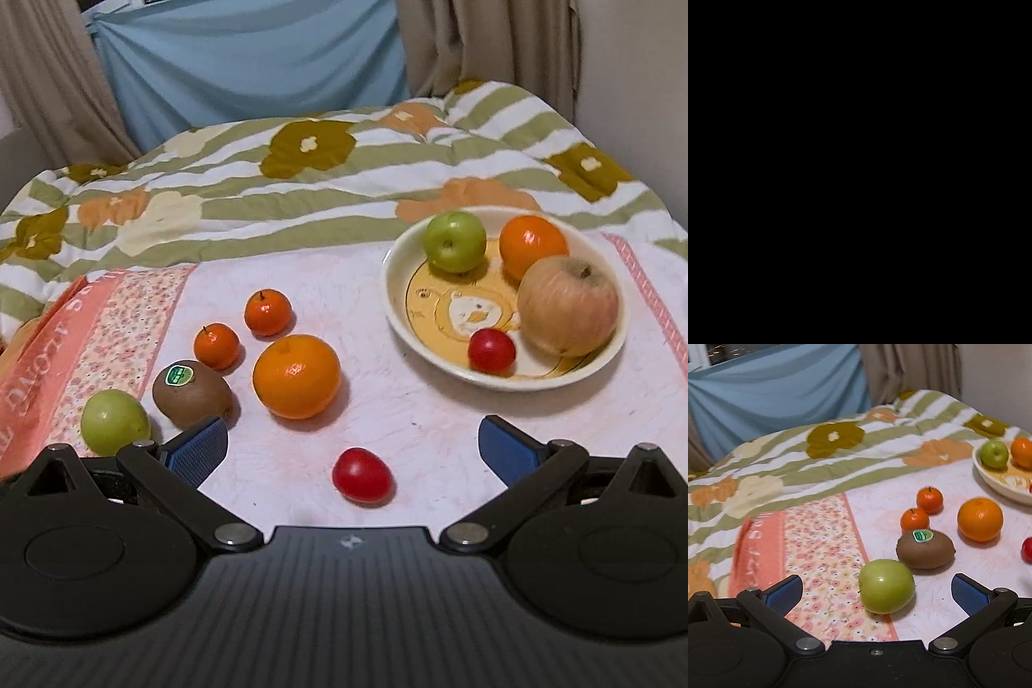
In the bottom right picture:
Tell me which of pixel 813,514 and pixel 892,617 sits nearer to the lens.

pixel 892,617

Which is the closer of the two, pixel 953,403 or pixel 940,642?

pixel 940,642

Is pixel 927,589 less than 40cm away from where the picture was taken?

yes

